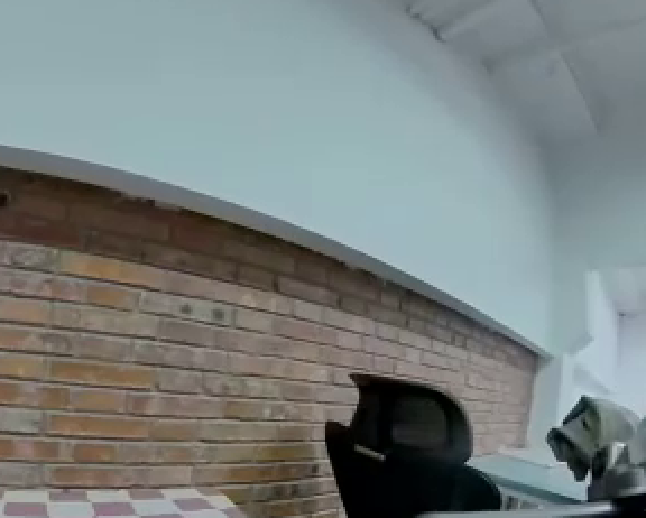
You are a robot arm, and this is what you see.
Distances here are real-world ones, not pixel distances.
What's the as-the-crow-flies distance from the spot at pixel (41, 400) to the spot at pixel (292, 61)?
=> roughly 42.8 inches
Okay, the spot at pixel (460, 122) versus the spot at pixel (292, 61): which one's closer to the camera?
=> the spot at pixel (292, 61)
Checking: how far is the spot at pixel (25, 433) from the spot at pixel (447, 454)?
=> roughly 33.5 inches
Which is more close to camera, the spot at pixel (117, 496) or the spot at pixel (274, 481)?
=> the spot at pixel (117, 496)
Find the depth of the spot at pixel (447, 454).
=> roughly 23.2 inches
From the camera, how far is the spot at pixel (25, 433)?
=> roughly 17.0 inches
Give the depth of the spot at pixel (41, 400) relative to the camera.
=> roughly 18.7 inches
